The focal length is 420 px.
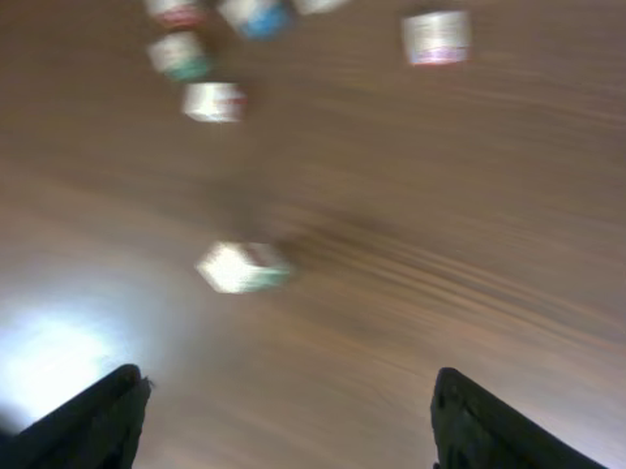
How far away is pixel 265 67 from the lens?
428 mm

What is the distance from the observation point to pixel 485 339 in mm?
363

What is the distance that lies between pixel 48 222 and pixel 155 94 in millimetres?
201

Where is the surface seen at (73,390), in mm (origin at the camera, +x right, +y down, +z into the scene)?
(-272, 177, 461)

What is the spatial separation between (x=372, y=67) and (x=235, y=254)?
0.222 metres

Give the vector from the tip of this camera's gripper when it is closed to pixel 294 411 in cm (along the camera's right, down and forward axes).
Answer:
(-1.2, 13.2, 30.4)

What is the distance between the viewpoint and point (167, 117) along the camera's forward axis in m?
0.453

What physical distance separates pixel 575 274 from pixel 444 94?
0.185 metres

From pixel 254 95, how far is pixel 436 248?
0.762 ft

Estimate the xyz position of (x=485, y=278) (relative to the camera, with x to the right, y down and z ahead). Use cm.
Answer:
(14.5, 3.7, 36.6)

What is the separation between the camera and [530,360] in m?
0.354

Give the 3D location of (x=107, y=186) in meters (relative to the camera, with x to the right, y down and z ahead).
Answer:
(-0.234, -0.054, 0.466)

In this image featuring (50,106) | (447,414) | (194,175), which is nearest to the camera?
(447,414)

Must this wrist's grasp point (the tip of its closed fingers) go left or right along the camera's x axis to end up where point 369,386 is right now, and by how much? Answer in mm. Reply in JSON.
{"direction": "right", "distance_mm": 57}

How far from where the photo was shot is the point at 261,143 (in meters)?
0.424

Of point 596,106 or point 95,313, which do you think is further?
point 95,313

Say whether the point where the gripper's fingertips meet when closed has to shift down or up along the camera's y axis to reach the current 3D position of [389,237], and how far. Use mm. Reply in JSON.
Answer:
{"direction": "up", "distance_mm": 32}

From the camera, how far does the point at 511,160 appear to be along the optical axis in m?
0.367

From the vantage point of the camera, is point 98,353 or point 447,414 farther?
point 98,353

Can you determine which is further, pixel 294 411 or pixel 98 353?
pixel 98 353

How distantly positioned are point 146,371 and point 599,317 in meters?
0.420

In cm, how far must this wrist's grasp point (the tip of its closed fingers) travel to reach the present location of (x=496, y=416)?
4.3

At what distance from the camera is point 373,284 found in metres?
0.388

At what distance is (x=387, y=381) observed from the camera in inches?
14.96

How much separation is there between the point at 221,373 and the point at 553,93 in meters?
0.393

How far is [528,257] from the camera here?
1.178ft

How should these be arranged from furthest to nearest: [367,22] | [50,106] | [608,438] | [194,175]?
[50,106] → [194,175] → [367,22] → [608,438]
